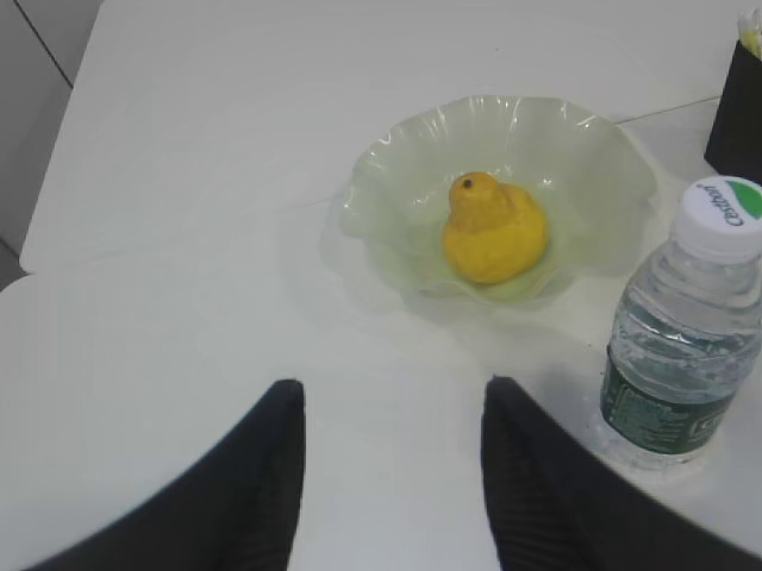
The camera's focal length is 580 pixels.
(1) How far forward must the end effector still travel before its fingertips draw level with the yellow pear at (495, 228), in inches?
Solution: 10.7in
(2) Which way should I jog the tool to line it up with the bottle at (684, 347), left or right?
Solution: right
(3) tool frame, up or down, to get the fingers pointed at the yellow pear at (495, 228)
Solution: down
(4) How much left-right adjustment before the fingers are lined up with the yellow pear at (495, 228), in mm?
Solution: 72mm to the right
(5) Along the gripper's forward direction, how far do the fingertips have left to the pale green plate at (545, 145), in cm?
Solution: 38.4cm
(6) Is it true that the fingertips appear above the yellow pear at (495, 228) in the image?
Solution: no
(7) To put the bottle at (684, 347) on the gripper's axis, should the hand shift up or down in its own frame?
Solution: down
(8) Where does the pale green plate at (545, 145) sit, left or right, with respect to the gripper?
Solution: right
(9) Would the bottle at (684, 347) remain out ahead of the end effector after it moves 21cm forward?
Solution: no
